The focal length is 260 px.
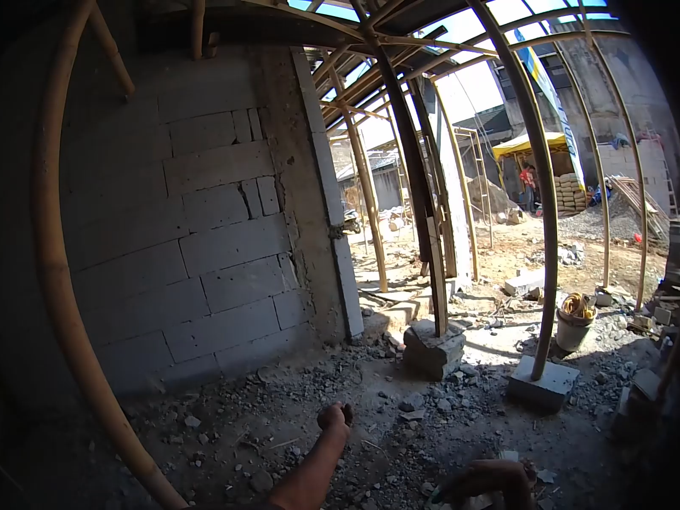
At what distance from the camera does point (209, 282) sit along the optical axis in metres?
1.122

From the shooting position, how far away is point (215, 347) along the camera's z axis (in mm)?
1152

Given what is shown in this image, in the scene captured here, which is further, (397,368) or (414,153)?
(397,368)

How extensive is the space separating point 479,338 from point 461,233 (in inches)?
37.91

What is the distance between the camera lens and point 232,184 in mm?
1156

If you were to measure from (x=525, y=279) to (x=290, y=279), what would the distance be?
6.729 feet

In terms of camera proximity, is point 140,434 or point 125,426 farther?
point 140,434

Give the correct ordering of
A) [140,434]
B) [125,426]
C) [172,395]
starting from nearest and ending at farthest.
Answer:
1. [125,426]
2. [140,434]
3. [172,395]

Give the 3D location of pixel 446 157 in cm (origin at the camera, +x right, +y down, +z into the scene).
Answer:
(94.9, -85.2, 204.1)

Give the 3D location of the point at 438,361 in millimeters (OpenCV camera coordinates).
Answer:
(497, 509, 1145)

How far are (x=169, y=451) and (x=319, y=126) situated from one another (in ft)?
5.957

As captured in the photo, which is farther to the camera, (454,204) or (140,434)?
(454,204)

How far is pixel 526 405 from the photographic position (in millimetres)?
789

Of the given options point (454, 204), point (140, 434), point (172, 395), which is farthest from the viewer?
point (454, 204)

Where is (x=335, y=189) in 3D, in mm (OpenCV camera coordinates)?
(-21, -353, 1386)

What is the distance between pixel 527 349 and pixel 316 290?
1.312m

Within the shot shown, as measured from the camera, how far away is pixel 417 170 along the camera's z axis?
1.110 m

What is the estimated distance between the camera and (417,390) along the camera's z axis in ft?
3.632

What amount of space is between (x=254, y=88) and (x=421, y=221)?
110.7 centimetres

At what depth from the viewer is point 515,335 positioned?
1.349 metres

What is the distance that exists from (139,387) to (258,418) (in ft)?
2.183

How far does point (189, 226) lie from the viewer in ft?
3.490

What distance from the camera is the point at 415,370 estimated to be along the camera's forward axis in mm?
1199
